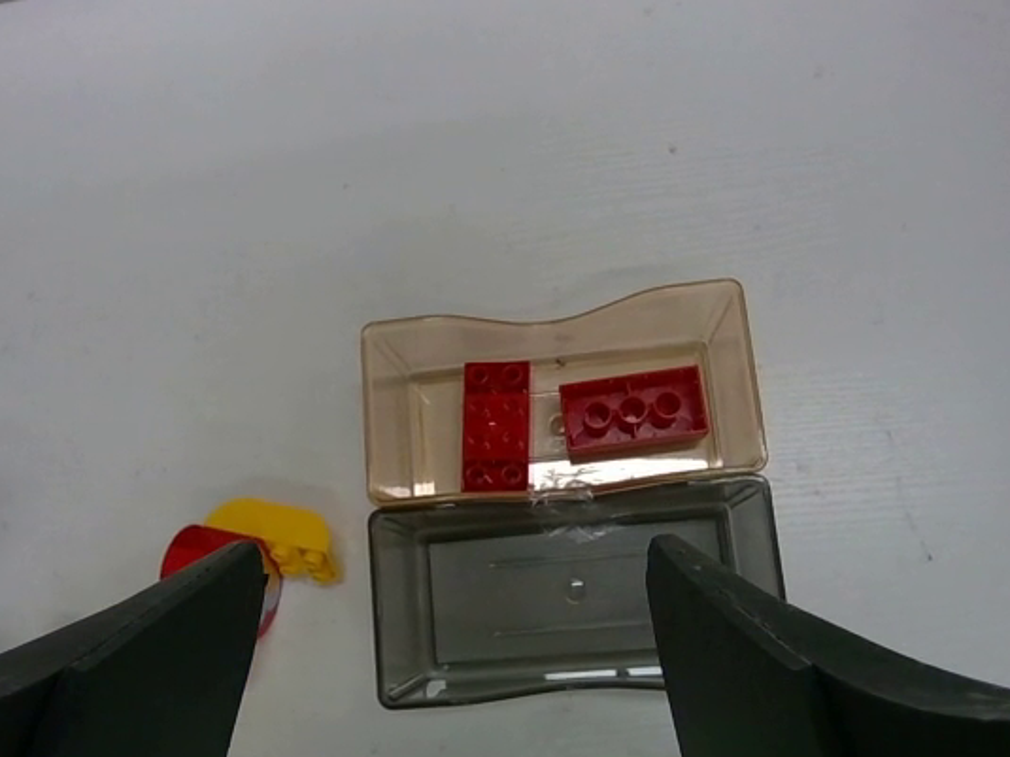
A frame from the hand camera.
The actual distance between the yellow lego seen at (297,538) and the grey tray seen at (503,599) is close to 10.0 centimeters.
The estimate for the length of the red lego seen at (629,414) is 6.4 centimeters.
To fit around the red lego seen at (629,414), the fingers should spread 3.5 centimeters.
